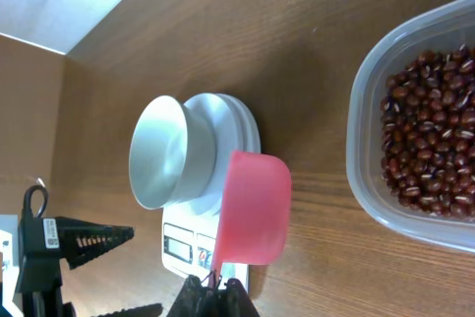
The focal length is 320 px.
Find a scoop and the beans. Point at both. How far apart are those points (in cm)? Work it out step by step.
Scoop: at (254, 207), depth: about 10.9 cm
Beans: at (468, 128), depth: about 16.7 cm
Offset in the image plane: about 12.5 cm
Depth offset = 16.7 - 10.9 = 5.8 cm
Straight-line distance = sqrt(offset in the image plane^2 + depth offset^2) = sqrt(12.5^2 + 5.8^2) = 13.8 cm
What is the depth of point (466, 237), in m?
0.14
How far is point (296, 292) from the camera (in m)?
0.29
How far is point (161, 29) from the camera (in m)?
0.55
